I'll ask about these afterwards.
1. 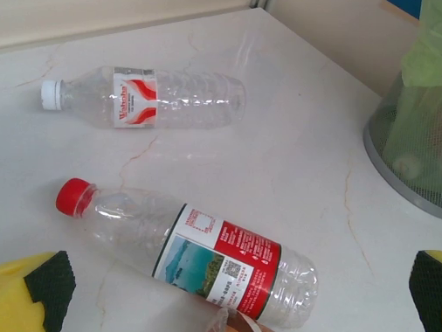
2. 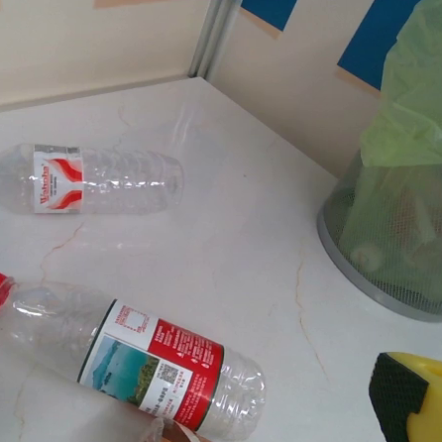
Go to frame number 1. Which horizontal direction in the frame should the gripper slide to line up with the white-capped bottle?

Left

